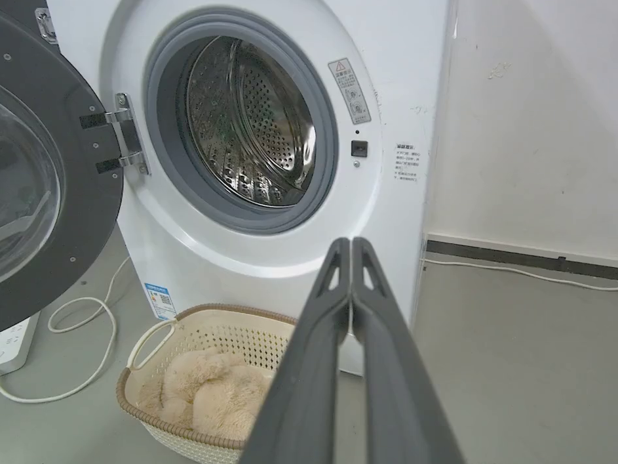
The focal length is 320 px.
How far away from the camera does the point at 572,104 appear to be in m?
0.70

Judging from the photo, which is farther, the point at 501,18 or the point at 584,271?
the point at 584,271

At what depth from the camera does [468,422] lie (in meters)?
0.57

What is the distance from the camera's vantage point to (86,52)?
0.53 metres

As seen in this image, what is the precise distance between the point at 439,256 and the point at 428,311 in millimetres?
270

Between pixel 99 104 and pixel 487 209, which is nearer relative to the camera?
pixel 99 104

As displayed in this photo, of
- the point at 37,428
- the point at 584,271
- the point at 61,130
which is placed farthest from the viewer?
the point at 584,271

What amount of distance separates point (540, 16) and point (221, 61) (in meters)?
0.70

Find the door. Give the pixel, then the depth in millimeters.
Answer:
(4, 172), 458 millimeters

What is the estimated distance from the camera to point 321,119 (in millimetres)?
436

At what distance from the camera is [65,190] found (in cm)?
52.8

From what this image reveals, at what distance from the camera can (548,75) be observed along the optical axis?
69.6 cm

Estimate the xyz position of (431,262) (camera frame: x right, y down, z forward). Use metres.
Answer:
(0.396, 0.097, 1.005)

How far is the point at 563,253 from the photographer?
2.835 ft

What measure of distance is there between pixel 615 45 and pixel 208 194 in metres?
0.93

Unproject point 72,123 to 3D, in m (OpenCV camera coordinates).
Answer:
(-0.356, -0.165, 0.514)

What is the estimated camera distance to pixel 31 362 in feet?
2.60

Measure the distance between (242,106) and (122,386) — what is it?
58.8 centimetres
